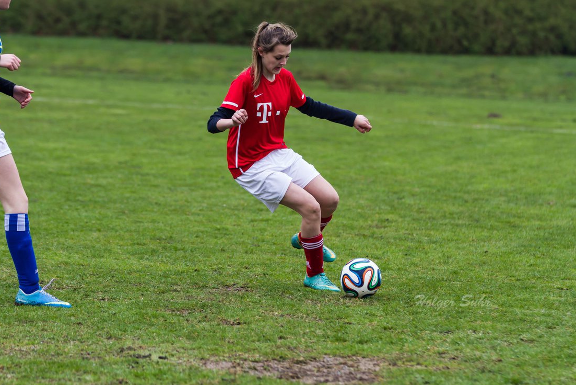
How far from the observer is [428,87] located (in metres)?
56.1

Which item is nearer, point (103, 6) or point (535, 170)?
point (535, 170)

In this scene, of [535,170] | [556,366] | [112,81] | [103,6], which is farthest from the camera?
[103,6]

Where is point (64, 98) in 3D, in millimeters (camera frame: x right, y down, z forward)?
(-5912, -2493, 41641)

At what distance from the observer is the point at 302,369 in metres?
8.48

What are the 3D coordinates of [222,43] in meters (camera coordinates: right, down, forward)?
(-3.09, -6.98, 73.98)

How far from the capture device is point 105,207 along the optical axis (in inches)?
705

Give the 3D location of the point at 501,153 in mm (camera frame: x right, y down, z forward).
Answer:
(3670, -669, 27068)

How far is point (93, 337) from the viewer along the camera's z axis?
9.38 metres

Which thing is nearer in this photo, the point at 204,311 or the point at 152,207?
the point at 204,311

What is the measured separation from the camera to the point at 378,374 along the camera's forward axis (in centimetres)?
833

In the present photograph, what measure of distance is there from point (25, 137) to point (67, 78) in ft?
83.3

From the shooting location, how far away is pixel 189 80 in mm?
57142

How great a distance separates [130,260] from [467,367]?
544 centimetres

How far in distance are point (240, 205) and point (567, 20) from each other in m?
50.4

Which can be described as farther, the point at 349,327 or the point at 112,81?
the point at 112,81

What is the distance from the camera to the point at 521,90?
179 feet

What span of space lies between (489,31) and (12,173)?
58.2 metres

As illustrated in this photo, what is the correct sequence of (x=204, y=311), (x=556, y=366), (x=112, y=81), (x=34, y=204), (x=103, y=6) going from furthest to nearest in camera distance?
(x=103, y=6) > (x=112, y=81) > (x=34, y=204) > (x=204, y=311) > (x=556, y=366)

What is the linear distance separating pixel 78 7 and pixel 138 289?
215 ft

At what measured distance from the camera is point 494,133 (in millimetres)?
32287

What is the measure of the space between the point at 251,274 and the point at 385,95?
37.2 metres

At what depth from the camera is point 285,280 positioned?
41.1 feet
